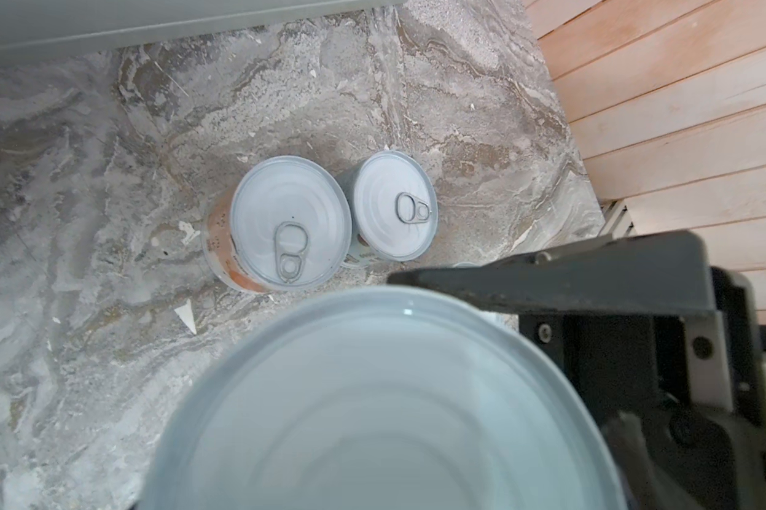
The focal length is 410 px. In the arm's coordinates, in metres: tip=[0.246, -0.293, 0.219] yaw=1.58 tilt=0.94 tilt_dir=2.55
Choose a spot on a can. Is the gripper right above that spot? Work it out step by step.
Can: pixel (279, 223)
Where the gripper would land: (404, 457)
Gap right in the picture ≈ 0.022 m (measured in the arm's xy plane; from this camera angle, the point appears left of the landing spot)
Gap up in the picture ≈ 0.085 m
Picture right, in the arm's axes = (cos(yaw), sin(yaw)) = (cos(1.58), sin(1.58)) = (-0.009, 1.000)
Picture up, in the arm's axes = (-sin(yaw), cos(yaw)) = (-1.000, -0.009)
Move = gap right × picture right + gap up × picture up = 0.022 × (-0.009, 1.000) + 0.085 × (-1.000, -0.009) = (-0.085, 0.021) m
Goal = tip + move = (0.246, -0.293) + (-0.085, 0.021) = (0.161, -0.272) m
Length of the move = √((-0.085)² + 0.021²) = 0.088 m
Lined up (within 0.02 m)? 0.088 ≥ 0.02, so no
